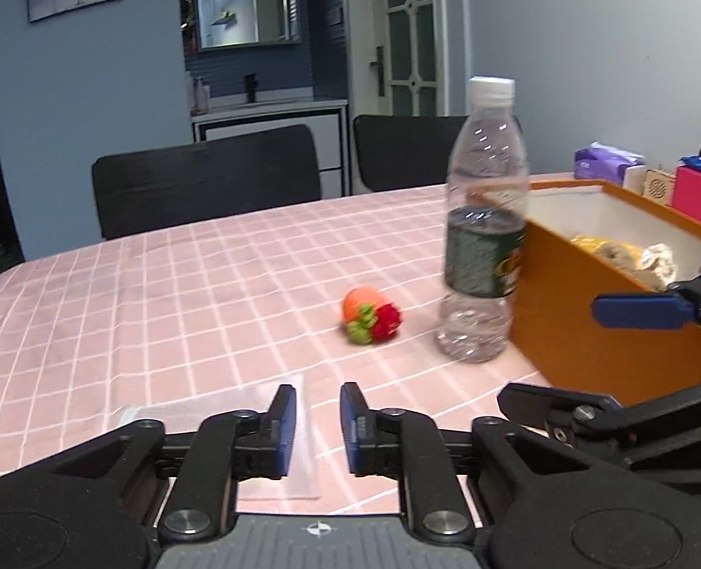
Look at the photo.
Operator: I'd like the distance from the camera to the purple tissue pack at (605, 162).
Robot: 82.7 centimeters
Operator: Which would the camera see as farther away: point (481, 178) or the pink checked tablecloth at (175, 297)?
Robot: The pink checked tablecloth at (175, 297)
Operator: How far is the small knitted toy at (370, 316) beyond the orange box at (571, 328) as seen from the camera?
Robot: 7.9 centimeters
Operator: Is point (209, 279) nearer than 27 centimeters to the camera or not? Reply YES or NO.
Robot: NO
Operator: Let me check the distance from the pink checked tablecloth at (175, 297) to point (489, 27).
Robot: 123.1 centimeters
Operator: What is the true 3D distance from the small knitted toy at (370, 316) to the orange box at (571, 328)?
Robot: 16.8 centimeters
